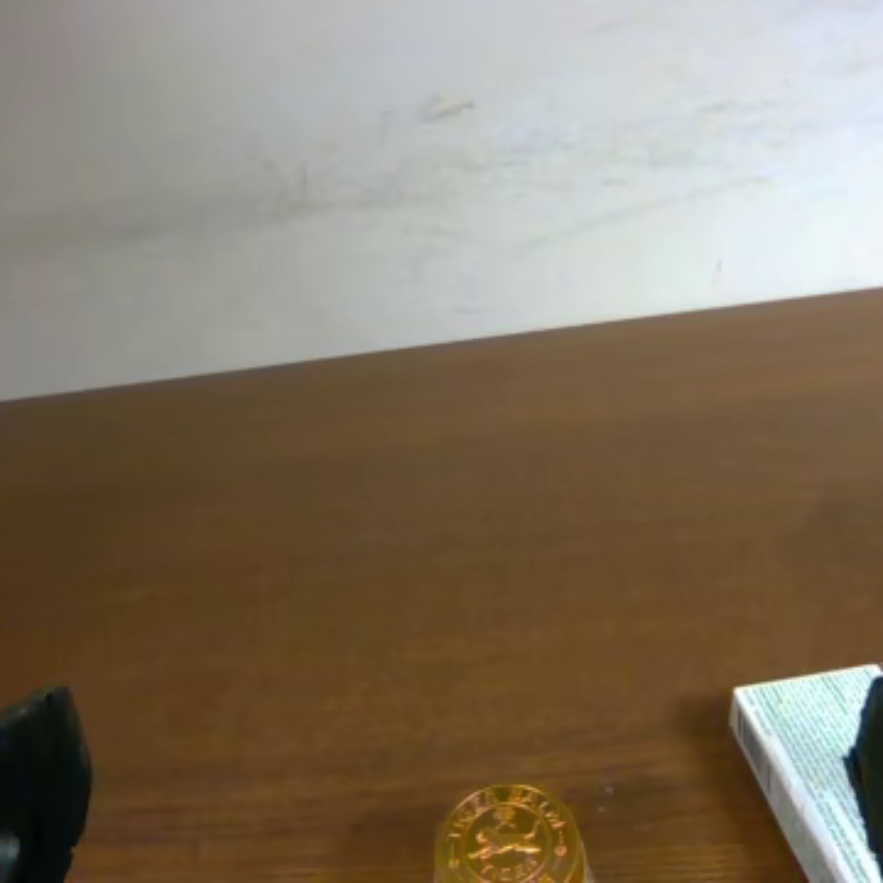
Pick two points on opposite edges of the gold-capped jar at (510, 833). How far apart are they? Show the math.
Actual size ≈ 3.6 cm
Opposite edges: (440, 833), (577, 833)
Size in the image = 577 - 440 = 137 px
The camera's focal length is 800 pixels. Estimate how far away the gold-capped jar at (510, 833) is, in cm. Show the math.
Depth = focal length * actual size / size in the image = 800 * 3.6 / 137 = 21.0 cm
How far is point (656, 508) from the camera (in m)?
0.405
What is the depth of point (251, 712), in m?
0.326
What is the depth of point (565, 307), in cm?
60.9
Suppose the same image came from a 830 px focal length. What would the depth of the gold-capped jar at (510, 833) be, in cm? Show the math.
Depth = focal length * actual size / size in the image = 830 * 3.6 / 137 = 21.8 cm
